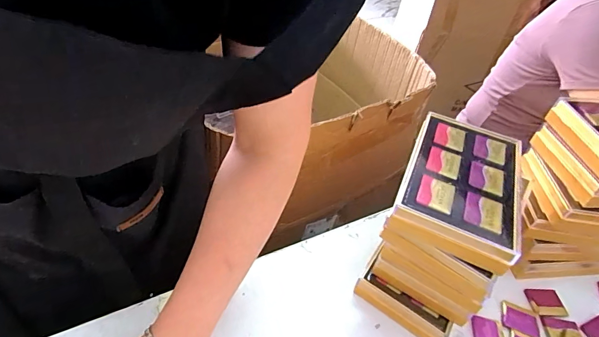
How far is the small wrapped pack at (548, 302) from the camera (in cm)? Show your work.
Endpoints: (523, 290), (567, 315)
Physical size ~ 6.1 cm
Size in the image = sqrt((567 - 523)**2 + (315 - 290)**2) = 51 px
Focal length ~ 370 px
Depth = focal length * physical size / size in the image = 370 * 6.1 / 51 = 44.3 cm
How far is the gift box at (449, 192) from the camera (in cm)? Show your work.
Endpoints: (393, 205), (519, 251)
Physical size ~ 14.0 cm
Size in the image = sqrt((519 - 393)**2 + (251 - 205)**2) = 134 px
Depth = focal length * physical size / size in the image = 370 * 14.0 / 134 = 38.7 cm
